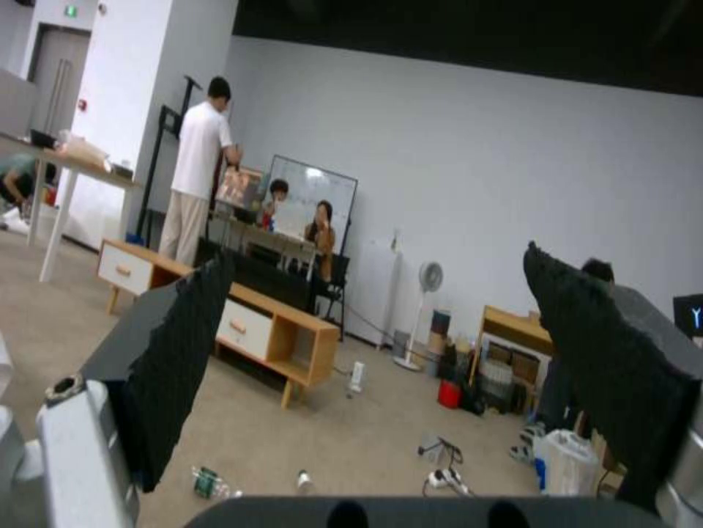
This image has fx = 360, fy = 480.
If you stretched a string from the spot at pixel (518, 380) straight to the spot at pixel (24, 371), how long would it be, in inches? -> It's about 160.0in.
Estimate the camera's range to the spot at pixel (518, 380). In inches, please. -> 154.2in.
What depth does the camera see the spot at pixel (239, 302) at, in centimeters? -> Maybe 216.3cm.
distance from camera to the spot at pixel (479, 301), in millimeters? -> Around 4610mm.
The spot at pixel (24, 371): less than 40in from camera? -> Nope
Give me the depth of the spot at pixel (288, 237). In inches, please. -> 135.0in.
